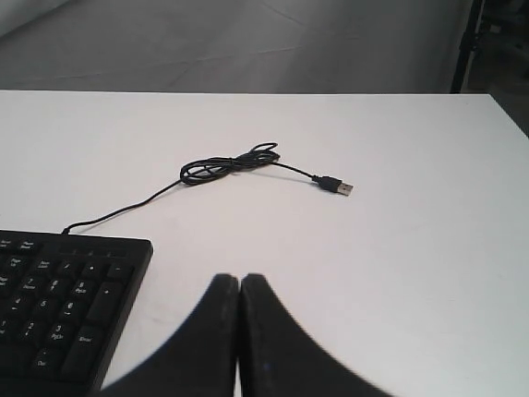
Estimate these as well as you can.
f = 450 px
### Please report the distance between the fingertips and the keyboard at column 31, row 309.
24.6 cm

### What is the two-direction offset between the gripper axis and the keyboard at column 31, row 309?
13.9 cm to the left / 10.7 cm down

